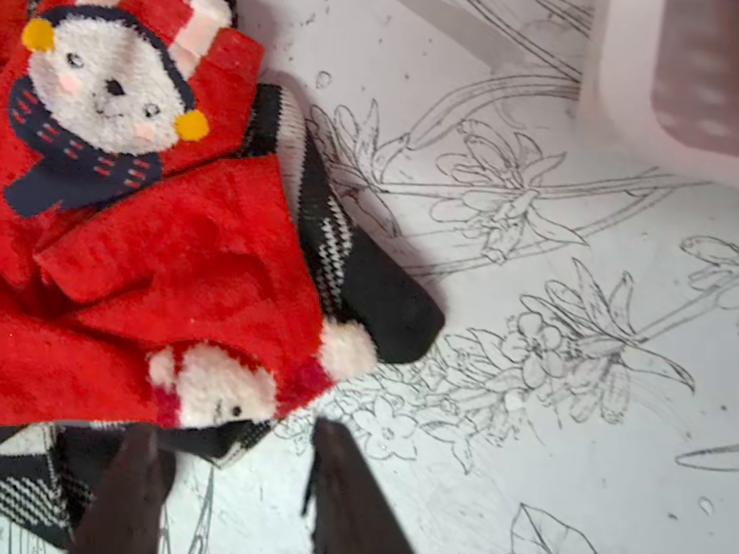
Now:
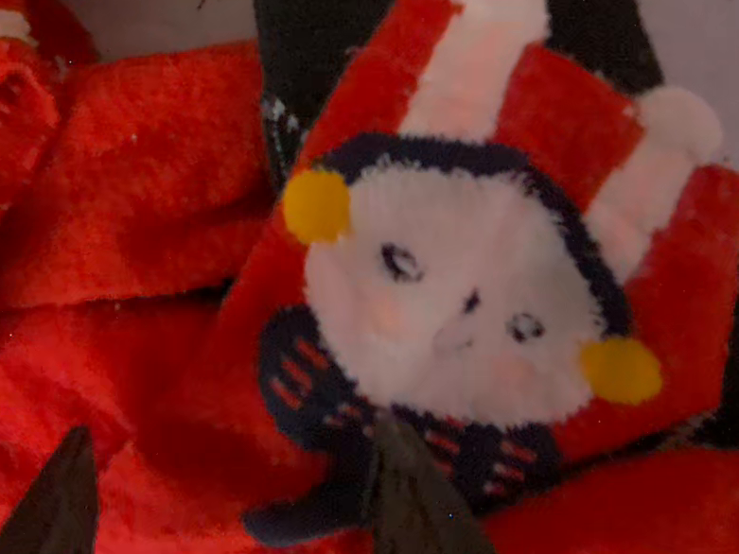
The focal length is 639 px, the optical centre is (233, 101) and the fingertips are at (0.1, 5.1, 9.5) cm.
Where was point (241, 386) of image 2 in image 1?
[1, 120]
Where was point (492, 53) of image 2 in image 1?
out of view
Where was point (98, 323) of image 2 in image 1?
out of view
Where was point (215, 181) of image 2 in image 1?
[5, 45]
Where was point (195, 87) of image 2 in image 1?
[2, 6]
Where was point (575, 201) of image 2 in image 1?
[163, 41]
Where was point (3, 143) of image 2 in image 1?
out of view
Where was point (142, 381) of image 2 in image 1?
out of view
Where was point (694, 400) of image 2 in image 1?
[227, 141]
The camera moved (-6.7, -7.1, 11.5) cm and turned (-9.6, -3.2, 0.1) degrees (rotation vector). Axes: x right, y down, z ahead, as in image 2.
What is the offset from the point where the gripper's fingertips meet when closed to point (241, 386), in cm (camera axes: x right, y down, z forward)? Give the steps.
Same point in image 1: (1, 120)
Lens distortion: small
Without the rotation = (1, 120) rotated by (9.6, 3.2, -0.1) degrees = (39, 13)
Parallax in y = 13 - 386 = -373 px
Pixels from centre = 13 - 101 = -88 px
Depth = (focal length * move down - pixels from centre * move ahead) / parallax = (639 * (-7.1) - (-88) * 11.5) / (-373) = (-4536.9 - (-1012)) / (-373) = -3524.9 / (-373) = 9.5 cm
Right of the camera ~ 0.1 cm
Down from the camera ~ 4.0 cm
From the fingertips = (right, down, depth) - fingertips = (0.1, 4.0, 9.5) - (0.1, 5.1, 9.5) = (0.0, -1.1, 0.0) cm
If I closed now, would that point be between the fingertips? maybe
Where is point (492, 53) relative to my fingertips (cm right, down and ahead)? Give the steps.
Same point in image 1: out of view, so can't triangulate
Estimated depth ~ 9.8 cm
Right of the camera = (x - centre x) * depth / focal length = (492 - 233) * 9.8 / 639 = 4.0 cm
Down from the camera = (y - centre y) * depth / focal length = (53 - 101) * 9.8 / 639 = -0.7 cm
From the fingertips = (right, down, depth) - fingertips = (4.0, -0.7, 9.8) - (0.1, 5.1, 9.5) = (3.9, -5.8, 0.3) cm
If I closed now, would that point be between the fingertips? no
